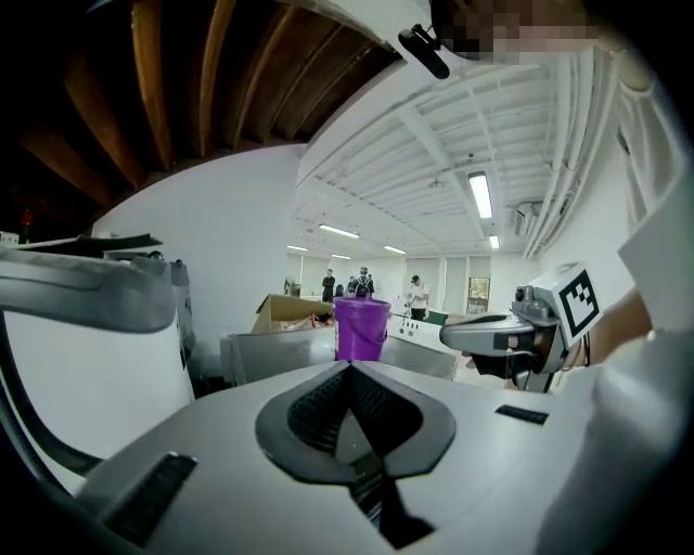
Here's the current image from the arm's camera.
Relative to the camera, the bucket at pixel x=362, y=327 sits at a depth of 0.39 meters.
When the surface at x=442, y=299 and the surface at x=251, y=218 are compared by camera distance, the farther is the surface at x=442, y=299.
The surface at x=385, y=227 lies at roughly 4.02 meters from the camera.
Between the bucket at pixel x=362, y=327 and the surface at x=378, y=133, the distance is 1.97 meters.
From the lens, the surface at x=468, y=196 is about 2.03 meters away.
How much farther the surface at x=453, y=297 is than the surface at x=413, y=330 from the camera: 2.18 meters.
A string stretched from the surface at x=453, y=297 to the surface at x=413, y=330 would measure 3.36 meters.
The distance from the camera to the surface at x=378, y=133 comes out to 1.39 meters.
